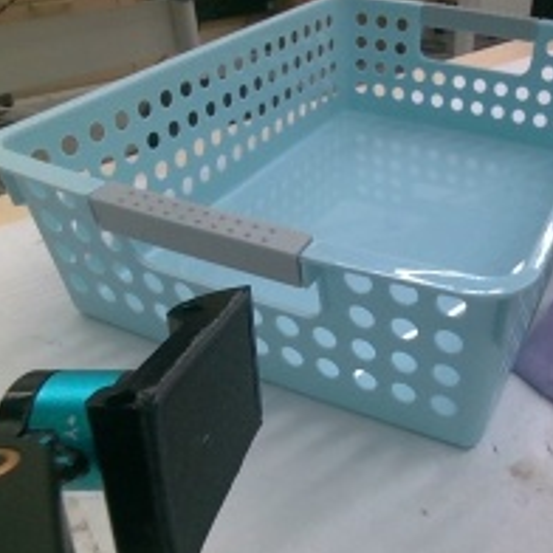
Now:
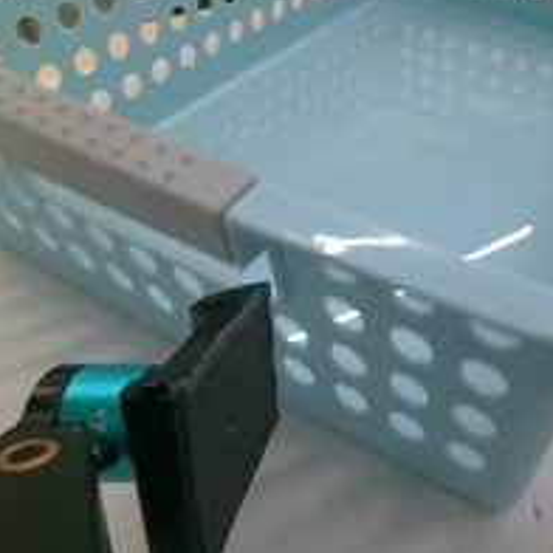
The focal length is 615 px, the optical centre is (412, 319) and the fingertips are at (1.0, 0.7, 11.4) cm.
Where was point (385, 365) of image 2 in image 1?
[387, 348]
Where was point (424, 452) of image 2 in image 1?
[416, 412]
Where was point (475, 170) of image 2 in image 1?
[426, 238]
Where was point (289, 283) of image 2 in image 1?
[327, 301]
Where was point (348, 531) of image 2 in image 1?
[371, 471]
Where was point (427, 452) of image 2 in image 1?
[418, 411]
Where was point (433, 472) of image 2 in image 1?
[423, 428]
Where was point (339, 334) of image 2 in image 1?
[358, 332]
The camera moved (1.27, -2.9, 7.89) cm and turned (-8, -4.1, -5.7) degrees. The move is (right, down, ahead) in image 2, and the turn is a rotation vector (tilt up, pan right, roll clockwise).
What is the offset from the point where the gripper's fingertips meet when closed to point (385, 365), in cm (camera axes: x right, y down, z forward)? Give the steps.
Match in image 1: (387, 348)
Lens distortion: small
With the camera's turn undone = (387, 348) rotated by (8, 4.1, 5.7) degrees = (433, 262)
Parallax in y = 262 - 365 = -103 px
Pixels from centre = 262 - 319 = -57 px
Depth = (focal length × move down - pixels from centre × move ahead) / parallax = (615 × (-2.9) - (-57) × 7.89) / (-103) = (-1783.5 - (-449.73)) / (-103) = -1333.77 / (-103) = 12.9 cm
Right of the camera = (x - centre x) × depth / focal length = (385 - 412) × 12.9 / 615 = -0.6 cm
Down from the camera = (y - centre y) × depth / focal length = (365 - 319) × 12.9 / 615 = 1.0 cm
Offset = (right, down, depth) - fingertips = (-0.6, 1.0, 12.9) - (1.0, 0.7, 11.4) = (-1.6, 0.3, 1.5) cm
Is that point where the fingertips would close? maybe
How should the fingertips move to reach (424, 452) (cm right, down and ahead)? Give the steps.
Match in image 1: (416, 412)
Lens distortion: small
With the camera's turn undone = (416, 412) rotated by (8, 4.1, 5.7) degrees = (455, 328)
Parallax in y = 328 - 452 = -124 px
Pixels from centre = 328 - 319 = 9 px
Depth = (focal length × move down - pixels from centre × move ahead) / parallax = (615 × (-2.9) - 9 × 7.89) / (-124) = (-1783.5 - 71.01) / (-124) = -1854.51 / (-124) = 15.0 cm
Right of the camera = (x - centre x) × depth / focal length = (424 - 412) × 15.0 / 615 = 0.3 cm
Down from the camera = (y - centre y) × depth / focal length = (452 - 319) × 15.0 / 615 = 3.2 cm
Offset = (right, down, depth) - fingertips = (0.3, 3.2, 15.0) - (1.0, 0.7, 11.4) = (-0.7, 2.5, 3.6) cm
Is that point where the fingertips would close? no
